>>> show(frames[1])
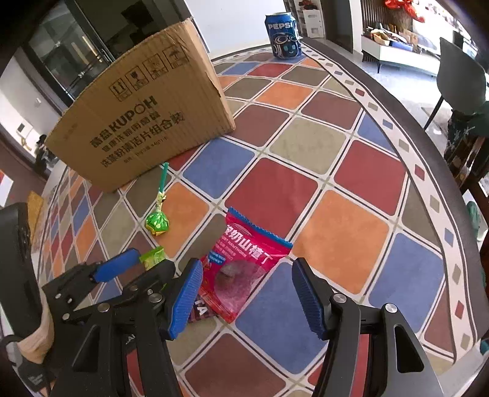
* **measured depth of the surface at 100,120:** 5.6 in.
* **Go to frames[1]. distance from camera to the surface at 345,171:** 6.3 in.
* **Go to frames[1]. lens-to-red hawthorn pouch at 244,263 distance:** 5.1 in.
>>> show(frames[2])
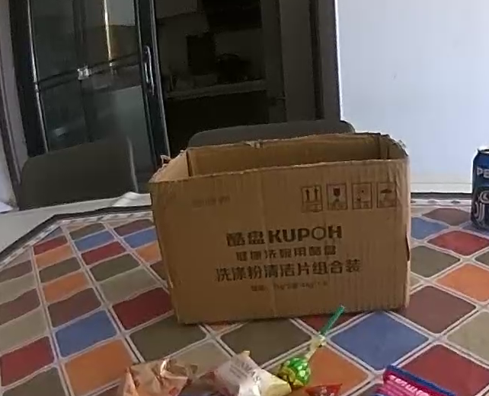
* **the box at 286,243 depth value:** 16.3 in.
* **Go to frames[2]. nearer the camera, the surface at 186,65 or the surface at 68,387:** The surface at 68,387.
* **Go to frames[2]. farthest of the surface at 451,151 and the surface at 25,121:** The surface at 25,121.
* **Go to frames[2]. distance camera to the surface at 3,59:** 77.5 in.
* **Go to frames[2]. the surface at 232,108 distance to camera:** 145.4 in.
